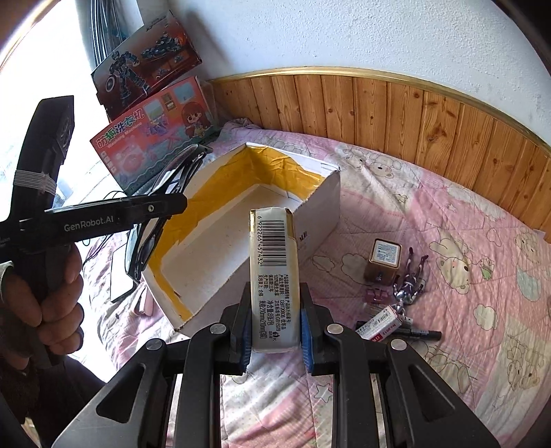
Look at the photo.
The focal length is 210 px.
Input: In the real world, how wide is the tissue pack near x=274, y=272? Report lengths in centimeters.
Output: I'd put it at 2.3 centimeters.
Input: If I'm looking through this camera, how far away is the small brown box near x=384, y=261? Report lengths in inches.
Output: 10.4 inches, roughly.
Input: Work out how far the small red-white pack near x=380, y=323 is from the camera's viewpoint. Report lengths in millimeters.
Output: It's roughly 214 millimeters from the lens.
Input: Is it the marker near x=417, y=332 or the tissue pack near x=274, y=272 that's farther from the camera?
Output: The marker is further away.
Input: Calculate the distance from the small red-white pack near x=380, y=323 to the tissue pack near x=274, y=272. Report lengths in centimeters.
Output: ~19.1 centimeters
